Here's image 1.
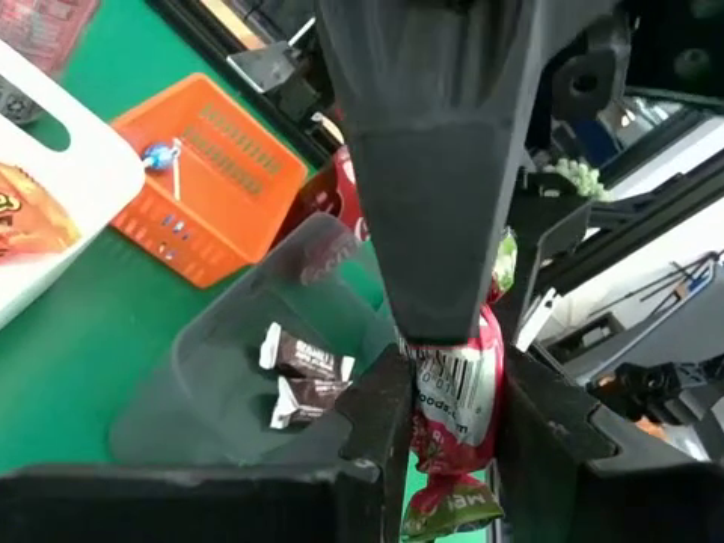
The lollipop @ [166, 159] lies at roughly 36.2 centimetres from the camera.
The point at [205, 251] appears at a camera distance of 30.2 centimetres.
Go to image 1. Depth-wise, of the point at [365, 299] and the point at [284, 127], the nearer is the point at [365, 299].
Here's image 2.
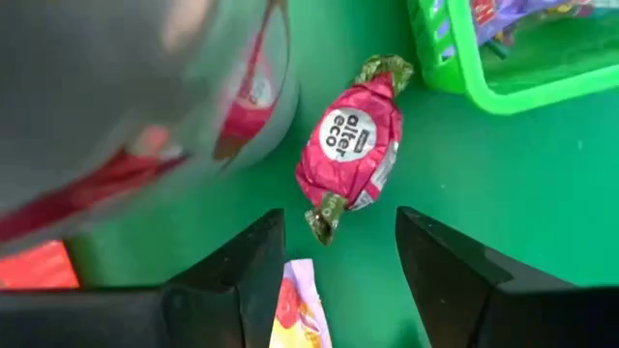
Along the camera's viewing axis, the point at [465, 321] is 6.7 centimetres out.
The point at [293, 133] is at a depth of 13.0 centimetres.
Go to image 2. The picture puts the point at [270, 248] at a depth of 8.2 centimetres.
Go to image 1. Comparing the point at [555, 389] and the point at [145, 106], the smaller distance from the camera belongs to the point at [555, 389].
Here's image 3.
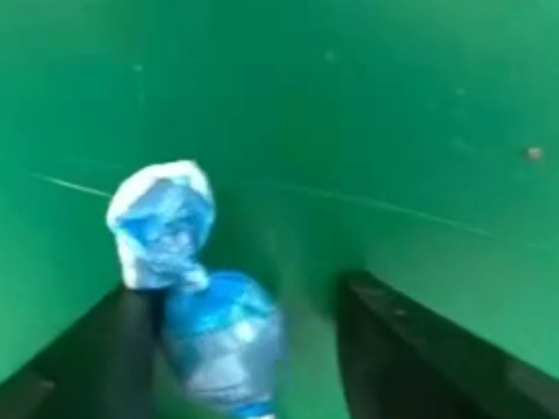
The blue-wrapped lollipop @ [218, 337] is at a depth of 9.6 centimetres.
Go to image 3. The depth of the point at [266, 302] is 10.2 centimetres.
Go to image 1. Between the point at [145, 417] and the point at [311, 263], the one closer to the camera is the point at [145, 417].
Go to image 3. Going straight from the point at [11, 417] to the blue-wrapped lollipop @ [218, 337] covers 4.0 centimetres.
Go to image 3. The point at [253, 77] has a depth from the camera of 9.3 centimetres.
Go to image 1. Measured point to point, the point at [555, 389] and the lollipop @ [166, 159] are 34.9 centimetres apart.
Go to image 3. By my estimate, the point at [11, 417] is 5.9 centimetres from the camera.
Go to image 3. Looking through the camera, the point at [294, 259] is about 10.7 centimetres away.
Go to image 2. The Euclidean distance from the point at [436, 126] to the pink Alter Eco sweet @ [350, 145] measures 4.2 centimetres.
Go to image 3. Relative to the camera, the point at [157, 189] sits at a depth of 9.5 centimetres.
